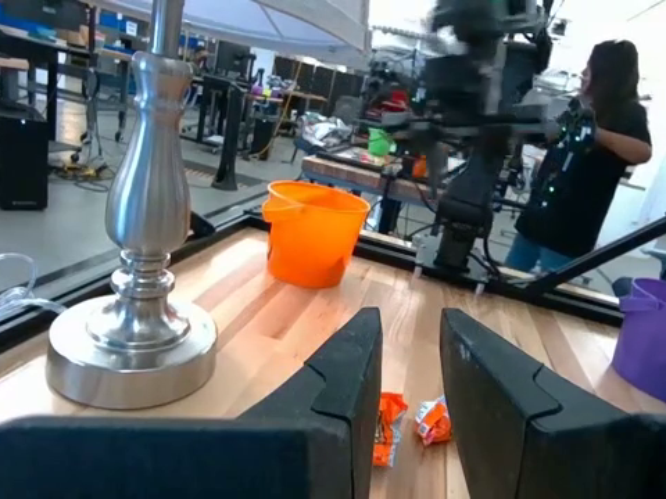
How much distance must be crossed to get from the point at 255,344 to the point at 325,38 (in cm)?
29.4

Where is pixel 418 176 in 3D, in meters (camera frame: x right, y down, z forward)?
(0.395, -0.334, 2.045)

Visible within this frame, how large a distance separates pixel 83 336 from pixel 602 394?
54.1 cm

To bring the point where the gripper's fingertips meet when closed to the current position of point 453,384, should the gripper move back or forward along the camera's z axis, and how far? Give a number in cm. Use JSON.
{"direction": "back", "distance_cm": 2.0}

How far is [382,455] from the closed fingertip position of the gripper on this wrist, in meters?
0.258

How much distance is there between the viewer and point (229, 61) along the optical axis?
5286 mm

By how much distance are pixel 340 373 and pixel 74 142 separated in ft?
17.570

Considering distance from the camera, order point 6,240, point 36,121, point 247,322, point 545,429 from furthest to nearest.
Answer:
point 36,121
point 6,240
point 247,322
point 545,429

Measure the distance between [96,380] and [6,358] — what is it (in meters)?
0.098

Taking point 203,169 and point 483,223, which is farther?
point 203,169

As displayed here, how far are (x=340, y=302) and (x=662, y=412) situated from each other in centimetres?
41.3

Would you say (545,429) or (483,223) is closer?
(545,429)

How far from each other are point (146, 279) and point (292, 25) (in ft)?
0.790

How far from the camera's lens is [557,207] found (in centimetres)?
184.3

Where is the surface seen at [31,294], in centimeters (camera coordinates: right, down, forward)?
(-27.7, 4.2, 43.7)

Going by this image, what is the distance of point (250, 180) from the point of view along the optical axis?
16.981 feet

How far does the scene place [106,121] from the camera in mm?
5784

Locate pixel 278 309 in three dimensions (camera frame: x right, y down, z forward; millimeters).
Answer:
(-64, 73, 548)

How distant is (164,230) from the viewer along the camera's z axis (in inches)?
13.89

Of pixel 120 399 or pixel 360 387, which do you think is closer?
pixel 360 387

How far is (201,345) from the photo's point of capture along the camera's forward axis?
0.387 metres

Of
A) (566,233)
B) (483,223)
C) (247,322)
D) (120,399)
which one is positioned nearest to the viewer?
(120,399)

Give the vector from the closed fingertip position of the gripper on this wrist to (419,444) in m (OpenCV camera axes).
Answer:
(0.052, 0.141, 0.256)

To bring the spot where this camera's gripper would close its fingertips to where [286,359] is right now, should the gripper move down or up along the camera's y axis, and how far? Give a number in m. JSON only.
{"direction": "down", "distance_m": 0.089}

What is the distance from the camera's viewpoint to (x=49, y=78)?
3.954m

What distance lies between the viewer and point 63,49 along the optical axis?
12.858 feet

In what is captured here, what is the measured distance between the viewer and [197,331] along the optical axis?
0.404 meters
